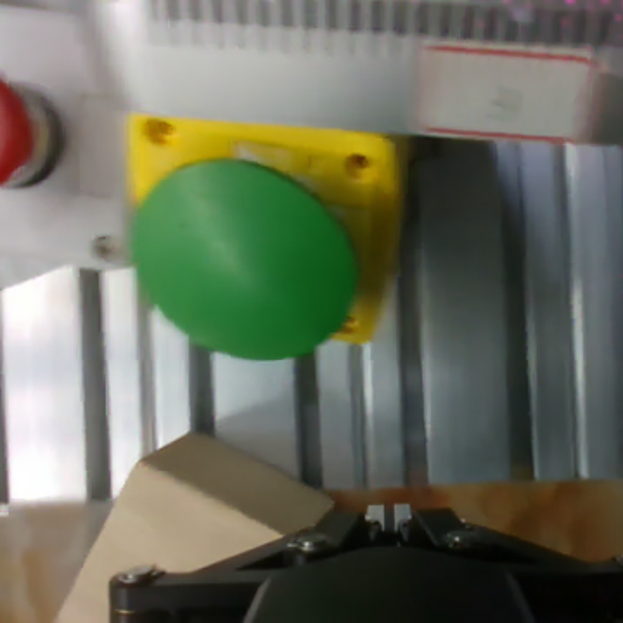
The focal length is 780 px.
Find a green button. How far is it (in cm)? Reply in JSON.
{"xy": [241, 243], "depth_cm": 19.3}
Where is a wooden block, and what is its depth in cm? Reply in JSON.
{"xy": [206, 502], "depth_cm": 23.7}
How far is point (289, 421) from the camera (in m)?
0.295
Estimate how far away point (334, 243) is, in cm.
19.5
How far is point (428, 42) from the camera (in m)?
0.105
